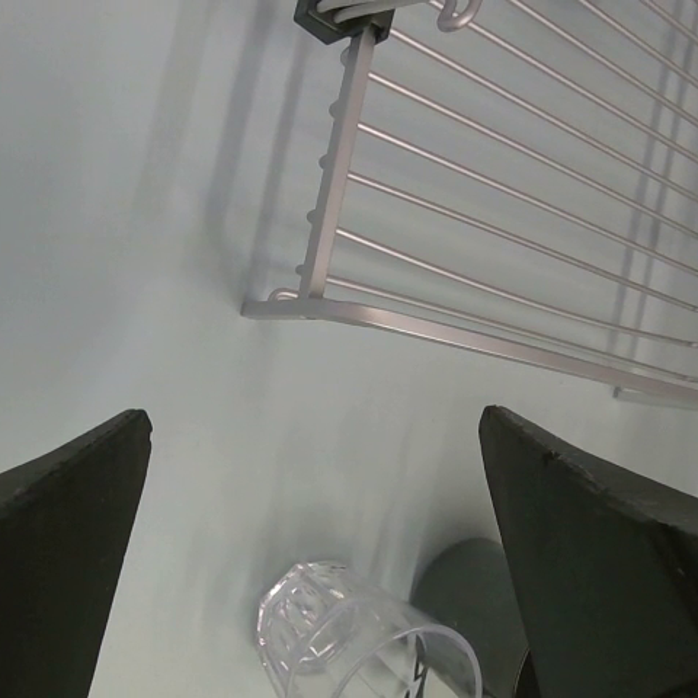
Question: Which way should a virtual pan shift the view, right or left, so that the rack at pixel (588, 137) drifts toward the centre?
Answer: right

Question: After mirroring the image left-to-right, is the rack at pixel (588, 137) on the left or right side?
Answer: left

